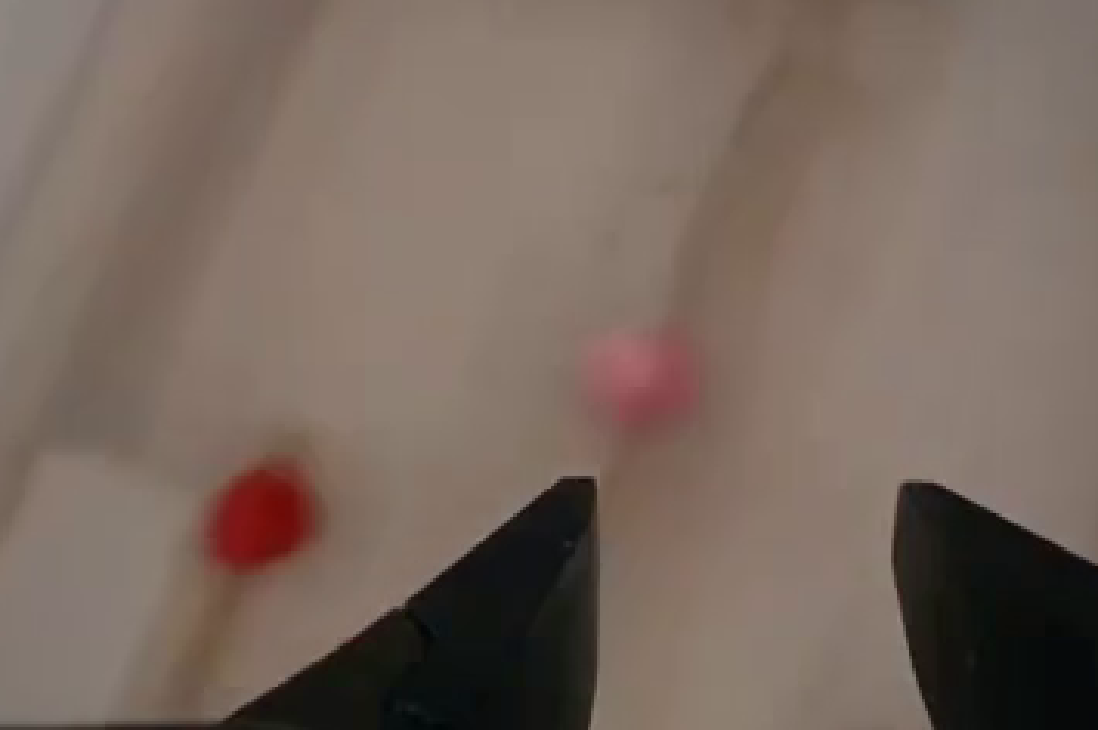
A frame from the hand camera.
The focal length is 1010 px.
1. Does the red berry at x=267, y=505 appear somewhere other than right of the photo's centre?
yes
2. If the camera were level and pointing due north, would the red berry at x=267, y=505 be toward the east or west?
west
